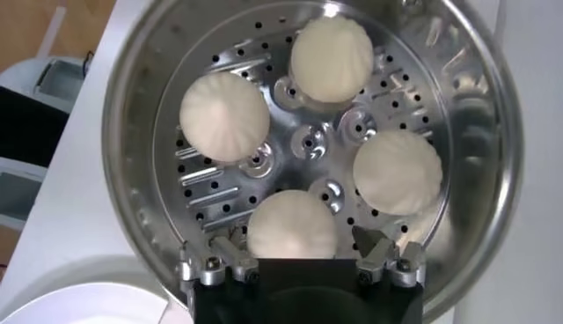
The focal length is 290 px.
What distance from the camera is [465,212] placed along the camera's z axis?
0.221 m

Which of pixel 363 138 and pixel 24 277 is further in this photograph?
pixel 24 277

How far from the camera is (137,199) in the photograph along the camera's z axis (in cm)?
20.7

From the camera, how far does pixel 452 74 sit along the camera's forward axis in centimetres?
24.6

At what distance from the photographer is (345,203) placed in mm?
268

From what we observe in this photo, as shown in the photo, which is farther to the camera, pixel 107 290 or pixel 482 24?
pixel 107 290

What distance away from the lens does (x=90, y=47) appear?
1.210 m

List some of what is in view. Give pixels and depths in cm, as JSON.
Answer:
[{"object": "steamer", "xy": [131, 176], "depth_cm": 20.7}]

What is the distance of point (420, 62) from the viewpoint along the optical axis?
27.4 centimetres

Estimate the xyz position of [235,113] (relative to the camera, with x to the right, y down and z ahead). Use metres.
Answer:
(-0.039, -0.041, 0.228)

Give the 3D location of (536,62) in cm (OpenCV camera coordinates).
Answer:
(38.8, -15.8, 44.7)

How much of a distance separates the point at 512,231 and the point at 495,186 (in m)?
0.290

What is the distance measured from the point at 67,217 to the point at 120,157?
27.0 centimetres

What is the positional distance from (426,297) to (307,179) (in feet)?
0.424

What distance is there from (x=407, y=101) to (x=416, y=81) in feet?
0.069

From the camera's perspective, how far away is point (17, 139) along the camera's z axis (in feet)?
2.404

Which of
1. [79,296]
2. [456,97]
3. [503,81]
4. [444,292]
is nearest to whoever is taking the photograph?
[444,292]

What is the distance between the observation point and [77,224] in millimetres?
384
